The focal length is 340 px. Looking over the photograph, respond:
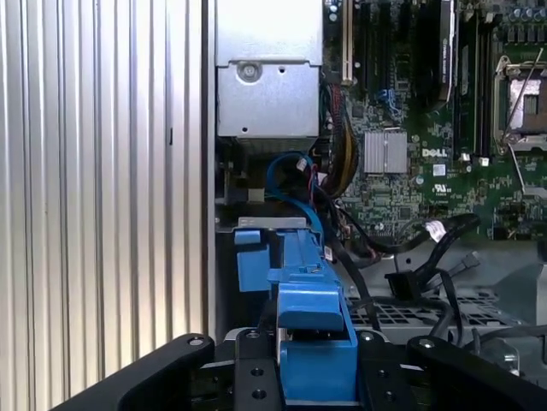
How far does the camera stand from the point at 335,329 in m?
0.107

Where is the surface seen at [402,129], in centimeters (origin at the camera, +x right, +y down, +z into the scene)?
(13.4, -8.3, 35.0)

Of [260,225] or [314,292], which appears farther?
[260,225]

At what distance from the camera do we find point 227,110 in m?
0.207

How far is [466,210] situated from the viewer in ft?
1.165

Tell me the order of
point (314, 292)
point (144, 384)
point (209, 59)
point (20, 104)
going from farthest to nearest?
1. point (20, 104)
2. point (209, 59)
3. point (314, 292)
4. point (144, 384)

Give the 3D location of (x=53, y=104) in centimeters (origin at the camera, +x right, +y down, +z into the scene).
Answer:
(-24.6, -11.8, 37.3)

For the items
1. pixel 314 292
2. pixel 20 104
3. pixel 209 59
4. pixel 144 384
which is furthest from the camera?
pixel 20 104

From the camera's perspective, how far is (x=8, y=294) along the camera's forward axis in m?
0.382

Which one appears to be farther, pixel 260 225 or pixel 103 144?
pixel 103 144

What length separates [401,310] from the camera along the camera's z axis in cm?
31.9

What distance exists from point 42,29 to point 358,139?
0.367 metres

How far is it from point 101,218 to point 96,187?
3.5cm

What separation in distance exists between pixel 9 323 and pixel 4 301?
0.083 feet

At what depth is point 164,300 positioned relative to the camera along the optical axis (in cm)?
37.9

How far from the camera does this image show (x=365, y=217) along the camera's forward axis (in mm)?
354

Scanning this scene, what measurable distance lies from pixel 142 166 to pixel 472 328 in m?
0.357

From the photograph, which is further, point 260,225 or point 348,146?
point 348,146

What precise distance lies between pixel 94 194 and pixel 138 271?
0.098 meters

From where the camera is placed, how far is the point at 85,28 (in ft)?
1.215

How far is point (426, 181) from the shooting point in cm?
35.3

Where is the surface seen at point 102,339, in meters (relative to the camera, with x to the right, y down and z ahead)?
(-0.196, 0.149, 0.383)

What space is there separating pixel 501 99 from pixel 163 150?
0.364 meters
